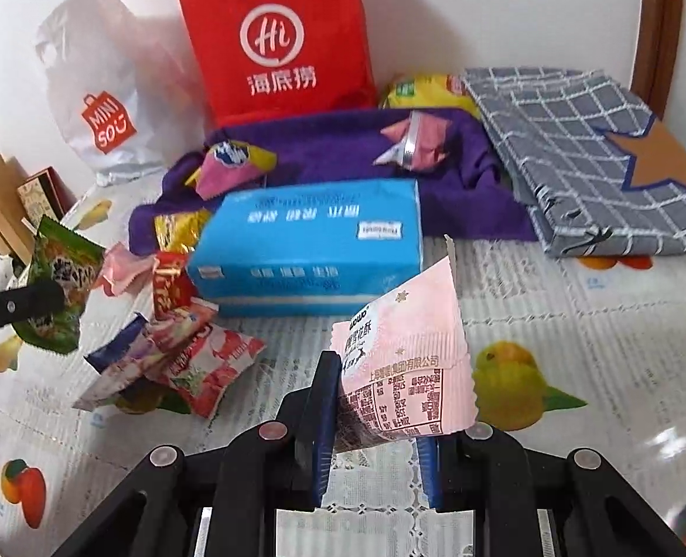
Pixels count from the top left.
Determine whether the surface at column 354, row 538 is located at a distance greater than 0.2 m from the camera. Yes or no? -> no
What is the direct line distance between the surface at column 372, row 436 and the surface at column 572, row 73 in m? Leave out the unit. -> 0.541
between the surface at column 572, row 73 and the surface at column 454, row 508 which is further from camera -> surface at column 572, row 73
Based on this photo, what's the distance between the surface at column 164, row 303 and the surface at column 649, row 95 in m? Leave out the unit. -> 0.730
Looking at this photo, would you say the surface at column 372, row 436 is nearer to the camera than the surface at column 142, row 263? Yes or no? -> yes
Give the depth of the surface at column 649, row 95 relative to the camera. (Unit: m) Leave out the unit. -> 0.377
How far into the scene is the surface at column 164, row 303, counting from the camera in m? Leave out the unit. -> 0.255
